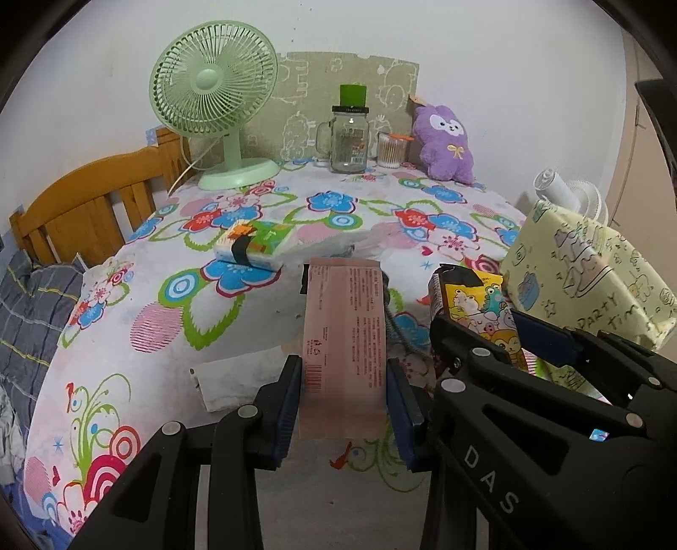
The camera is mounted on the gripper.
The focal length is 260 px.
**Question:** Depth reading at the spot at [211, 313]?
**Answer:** The spot at [211, 313] appears at a camera distance of 0.196m.

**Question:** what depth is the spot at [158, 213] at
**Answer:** Relative to the camera, the spot at [158, 213] sits at a depth of 0.354m.

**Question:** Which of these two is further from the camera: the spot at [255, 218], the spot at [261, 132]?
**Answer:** Of the spot at [255, 218] and the spot at [261, 132], the more distant from the viewpoint is the spot at [261, 132].

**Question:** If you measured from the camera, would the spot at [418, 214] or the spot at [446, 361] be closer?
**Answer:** From the camera's viewpoint, the closer of the spot at [418, 214] and the spot at [446, 361] is the spot at [446, 361].

